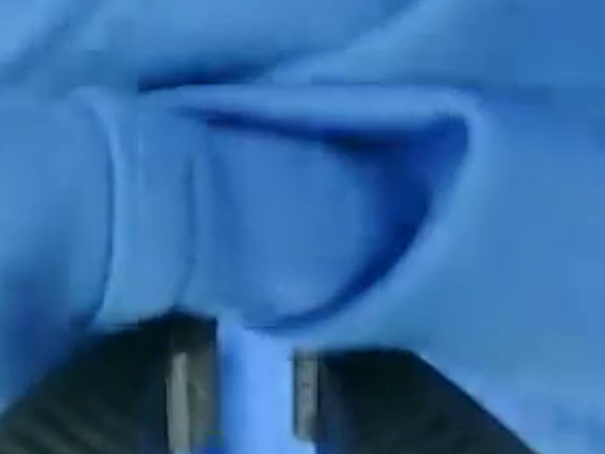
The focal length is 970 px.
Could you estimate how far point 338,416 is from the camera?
112 mm

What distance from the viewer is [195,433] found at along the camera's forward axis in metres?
0.123

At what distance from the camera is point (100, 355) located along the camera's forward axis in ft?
0.383

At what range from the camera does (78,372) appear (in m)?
0.113

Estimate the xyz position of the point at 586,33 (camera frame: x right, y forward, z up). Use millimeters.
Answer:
(38, 129, 26)

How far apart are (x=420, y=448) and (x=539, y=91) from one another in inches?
2.10

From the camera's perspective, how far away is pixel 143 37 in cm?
12.5

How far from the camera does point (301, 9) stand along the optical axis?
0.124 meters

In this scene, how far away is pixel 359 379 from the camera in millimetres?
119

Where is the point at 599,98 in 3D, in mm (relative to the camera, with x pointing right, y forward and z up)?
(40, 132, 17)

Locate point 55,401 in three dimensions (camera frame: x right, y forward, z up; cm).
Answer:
(-2.7, 10.8, -1.9)

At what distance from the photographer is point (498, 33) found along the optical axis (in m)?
0.126

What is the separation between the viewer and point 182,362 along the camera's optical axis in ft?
0.394
